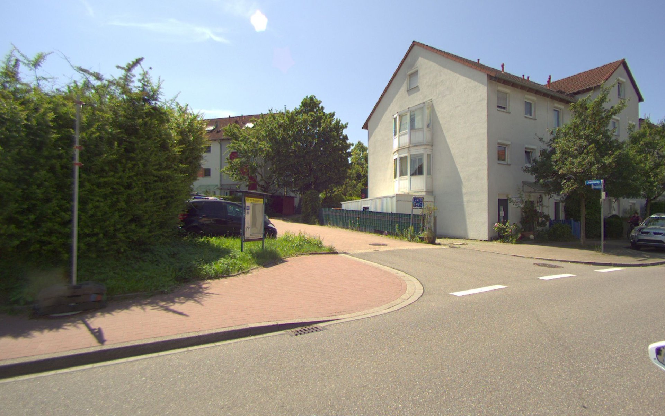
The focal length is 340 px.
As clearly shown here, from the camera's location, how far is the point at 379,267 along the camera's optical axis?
8846mm

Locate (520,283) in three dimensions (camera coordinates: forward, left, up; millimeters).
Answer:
(7271, -3944, -1501)

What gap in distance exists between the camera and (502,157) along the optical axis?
1873 centimetres

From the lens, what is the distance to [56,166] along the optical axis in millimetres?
5708

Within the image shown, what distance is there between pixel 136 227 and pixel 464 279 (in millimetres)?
7129

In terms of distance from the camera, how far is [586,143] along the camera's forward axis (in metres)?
14.2

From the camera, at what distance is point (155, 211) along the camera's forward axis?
760 cm

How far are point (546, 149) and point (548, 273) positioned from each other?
11.0 meters

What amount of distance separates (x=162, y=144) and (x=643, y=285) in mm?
10859

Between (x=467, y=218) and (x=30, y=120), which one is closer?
(x=30, y=120)

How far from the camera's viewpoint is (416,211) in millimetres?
16797

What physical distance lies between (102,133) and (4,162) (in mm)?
1567

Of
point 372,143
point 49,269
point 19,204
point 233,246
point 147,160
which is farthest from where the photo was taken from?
point 372,143

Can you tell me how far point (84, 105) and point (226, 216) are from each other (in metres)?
6.47

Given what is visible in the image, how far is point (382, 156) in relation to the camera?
82.0 feet

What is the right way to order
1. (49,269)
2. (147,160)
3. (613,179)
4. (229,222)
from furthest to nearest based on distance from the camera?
1. (613,179)
2. (229,222)
3. (147,160)
4. (49,269)

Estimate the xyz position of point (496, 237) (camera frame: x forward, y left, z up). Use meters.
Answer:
(17.12, -8.13, -1.29)

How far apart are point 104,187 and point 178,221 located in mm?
3822

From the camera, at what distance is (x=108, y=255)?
6.46 m

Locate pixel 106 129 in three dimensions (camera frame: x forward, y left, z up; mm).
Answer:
(6273, 4214, 1437)

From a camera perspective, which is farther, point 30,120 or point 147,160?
point 147,160

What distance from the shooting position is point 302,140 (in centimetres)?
2867

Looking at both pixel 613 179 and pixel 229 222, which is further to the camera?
pixel 613 179
